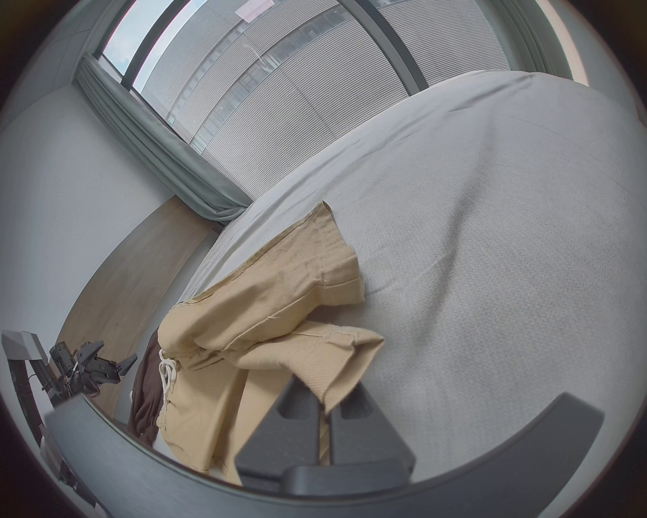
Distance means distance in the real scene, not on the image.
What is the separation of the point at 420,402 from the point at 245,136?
1364 mm

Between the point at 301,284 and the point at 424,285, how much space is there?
0.272 feet

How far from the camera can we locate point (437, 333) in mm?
79

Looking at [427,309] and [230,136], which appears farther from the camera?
[230,136]

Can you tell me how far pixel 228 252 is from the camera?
523 millimetres

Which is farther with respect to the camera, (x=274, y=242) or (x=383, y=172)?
(x=274, y=242)

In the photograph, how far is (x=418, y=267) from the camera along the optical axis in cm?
11.0

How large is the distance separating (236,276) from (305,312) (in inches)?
9.54

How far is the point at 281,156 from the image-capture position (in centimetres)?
104.0

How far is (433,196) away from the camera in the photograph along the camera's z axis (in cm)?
13.9

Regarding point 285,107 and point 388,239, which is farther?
point 285,107

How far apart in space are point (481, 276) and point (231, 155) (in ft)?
4.612

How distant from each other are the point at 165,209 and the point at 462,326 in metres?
1.458

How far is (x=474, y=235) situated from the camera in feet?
0.307

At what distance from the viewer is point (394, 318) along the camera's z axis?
10.0cm

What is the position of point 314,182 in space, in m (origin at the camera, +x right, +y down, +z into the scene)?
(-0.022, -0.200, 0.429)

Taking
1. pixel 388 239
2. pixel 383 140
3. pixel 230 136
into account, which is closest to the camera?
pixel 388 239

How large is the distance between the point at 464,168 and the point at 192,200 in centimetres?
141.6

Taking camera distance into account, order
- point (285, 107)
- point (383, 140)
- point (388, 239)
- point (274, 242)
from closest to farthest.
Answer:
point (388, 239), point (274, 242), point (383, 140), point (285, 107)

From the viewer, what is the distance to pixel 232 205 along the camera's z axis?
3.763 ft

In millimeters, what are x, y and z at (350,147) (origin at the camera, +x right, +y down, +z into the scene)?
(83, -337, 469)

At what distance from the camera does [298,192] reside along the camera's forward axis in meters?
0.461

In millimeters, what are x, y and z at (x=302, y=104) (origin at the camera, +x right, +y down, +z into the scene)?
(-121, -921, 821)
